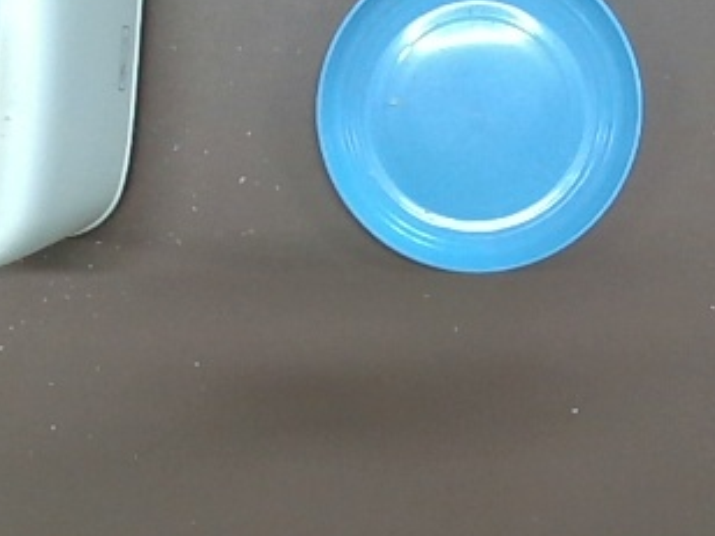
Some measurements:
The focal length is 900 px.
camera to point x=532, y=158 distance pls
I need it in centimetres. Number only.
56
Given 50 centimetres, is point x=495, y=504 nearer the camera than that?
no
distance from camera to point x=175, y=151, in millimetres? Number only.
576
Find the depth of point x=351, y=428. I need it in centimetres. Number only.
61
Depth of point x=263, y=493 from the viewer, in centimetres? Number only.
63
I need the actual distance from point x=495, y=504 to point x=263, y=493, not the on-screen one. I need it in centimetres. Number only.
16
